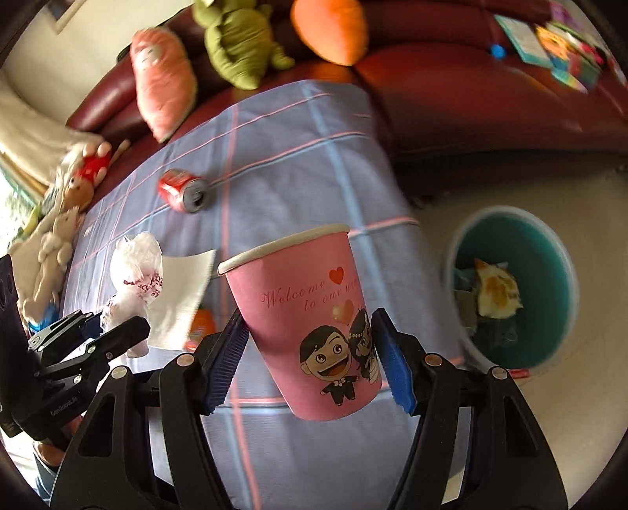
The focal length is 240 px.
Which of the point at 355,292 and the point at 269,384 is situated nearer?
the point at 355,292

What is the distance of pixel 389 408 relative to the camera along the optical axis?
16.1 cm

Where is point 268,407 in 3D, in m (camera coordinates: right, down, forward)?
(-0.039, 0.144, 0.189)

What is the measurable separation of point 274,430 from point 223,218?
10.39 inches

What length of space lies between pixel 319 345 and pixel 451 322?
6.33 inches

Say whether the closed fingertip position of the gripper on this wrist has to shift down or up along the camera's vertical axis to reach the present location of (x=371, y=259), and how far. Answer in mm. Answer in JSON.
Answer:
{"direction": "up", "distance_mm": 30}

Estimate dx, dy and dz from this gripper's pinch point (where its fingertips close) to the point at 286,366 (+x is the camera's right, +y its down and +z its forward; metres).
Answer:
(-0.011, 0.010, -0.038)

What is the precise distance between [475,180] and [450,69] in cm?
33.6

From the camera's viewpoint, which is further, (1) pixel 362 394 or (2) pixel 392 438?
(2) pixel 392 438

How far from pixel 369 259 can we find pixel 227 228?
0.597 ft

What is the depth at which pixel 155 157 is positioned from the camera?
0.496 m

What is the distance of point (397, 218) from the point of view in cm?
23.5

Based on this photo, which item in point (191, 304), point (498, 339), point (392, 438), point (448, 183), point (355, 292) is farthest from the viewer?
point (448, 183)

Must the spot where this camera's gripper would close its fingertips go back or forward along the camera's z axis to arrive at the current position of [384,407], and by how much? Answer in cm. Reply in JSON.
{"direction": "forward", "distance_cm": 3.4}

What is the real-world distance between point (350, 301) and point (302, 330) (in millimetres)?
22

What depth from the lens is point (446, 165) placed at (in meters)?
0.517

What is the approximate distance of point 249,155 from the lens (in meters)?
0.355

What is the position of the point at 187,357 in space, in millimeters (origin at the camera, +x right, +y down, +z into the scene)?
(-44, 37, 73)

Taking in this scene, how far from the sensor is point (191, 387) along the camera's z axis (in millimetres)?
64

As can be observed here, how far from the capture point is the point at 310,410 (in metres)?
0.093

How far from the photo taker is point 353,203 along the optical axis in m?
0.257

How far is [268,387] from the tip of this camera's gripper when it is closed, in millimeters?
119

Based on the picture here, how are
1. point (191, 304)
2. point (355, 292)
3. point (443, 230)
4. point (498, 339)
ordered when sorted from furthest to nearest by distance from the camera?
point (443, 230), point (498, 339), point (191, 304), point (355, 292)

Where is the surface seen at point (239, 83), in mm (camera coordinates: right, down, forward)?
(-226, -538, 600)

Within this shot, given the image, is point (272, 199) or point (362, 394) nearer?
point (362, 394)

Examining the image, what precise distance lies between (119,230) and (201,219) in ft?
0.924

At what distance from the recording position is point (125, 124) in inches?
31.97
